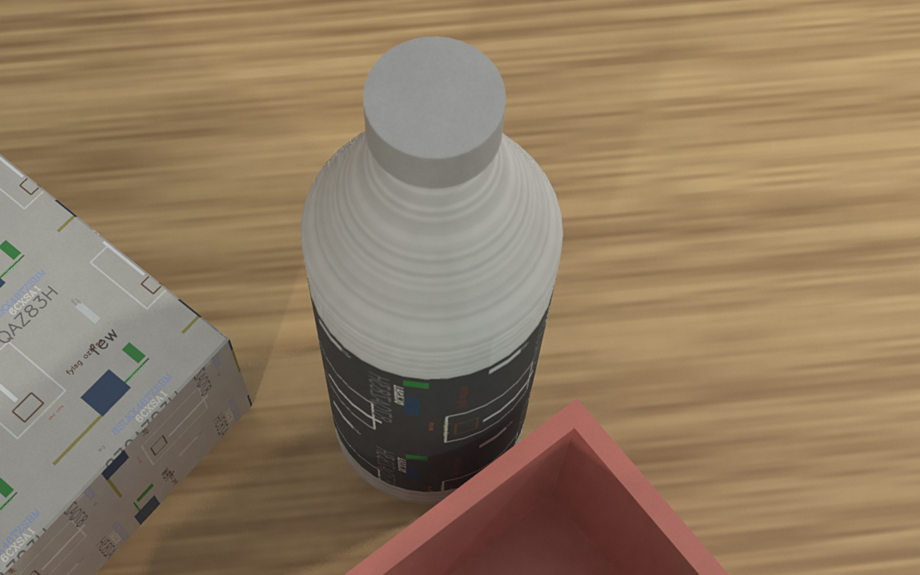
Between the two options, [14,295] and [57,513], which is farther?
[14,295]

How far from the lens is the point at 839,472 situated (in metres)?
0.465

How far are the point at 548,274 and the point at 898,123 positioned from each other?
0.247 meters

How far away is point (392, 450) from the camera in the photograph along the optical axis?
40.7cm

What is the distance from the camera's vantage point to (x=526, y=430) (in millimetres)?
468

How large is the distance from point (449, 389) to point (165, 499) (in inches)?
5.77

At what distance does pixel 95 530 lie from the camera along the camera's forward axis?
419 millimetres

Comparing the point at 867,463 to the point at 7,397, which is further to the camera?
the point at 867,463

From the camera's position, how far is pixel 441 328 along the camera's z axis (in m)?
0.323

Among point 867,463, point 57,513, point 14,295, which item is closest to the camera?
point 57,513

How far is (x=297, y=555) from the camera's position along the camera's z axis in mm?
448

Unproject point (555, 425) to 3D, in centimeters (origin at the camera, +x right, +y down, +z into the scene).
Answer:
(2.8, 4.0, 39.0)

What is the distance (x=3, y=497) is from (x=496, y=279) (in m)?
0.169

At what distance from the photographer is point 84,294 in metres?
0.416

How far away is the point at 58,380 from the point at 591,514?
0.556ft

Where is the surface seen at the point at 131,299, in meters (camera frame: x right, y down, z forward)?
(-0.101, 0.004, 0.416)

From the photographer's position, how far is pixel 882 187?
51.1cm

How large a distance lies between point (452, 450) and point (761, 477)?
122mm

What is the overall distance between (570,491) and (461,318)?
0.132 metres

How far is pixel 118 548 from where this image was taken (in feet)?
1.463

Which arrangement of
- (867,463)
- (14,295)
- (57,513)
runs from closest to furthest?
1. (57,513)
2. (14,295)
3. (867,463)

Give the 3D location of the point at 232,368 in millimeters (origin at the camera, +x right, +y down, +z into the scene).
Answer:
(-72, 26, 430)
